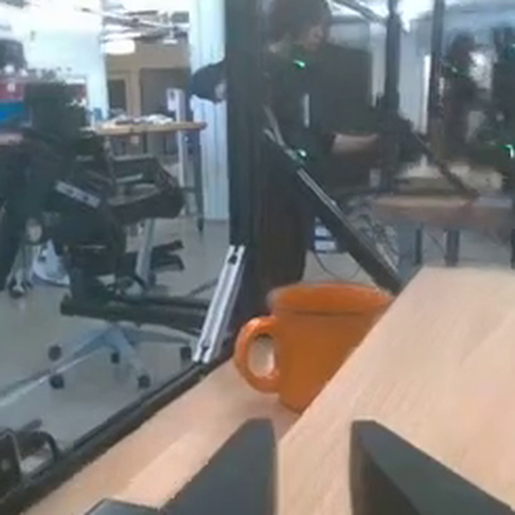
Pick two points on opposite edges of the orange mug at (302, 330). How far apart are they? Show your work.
Physical size: about 13.0 cm
Edge pixels: (256, 390), (342, 281)
Apparent size = sqrt((342 - 256)^2 + (390 - 281)^2) = 139 px
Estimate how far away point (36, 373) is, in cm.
306.9
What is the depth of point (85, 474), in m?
0.522
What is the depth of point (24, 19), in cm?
455.9
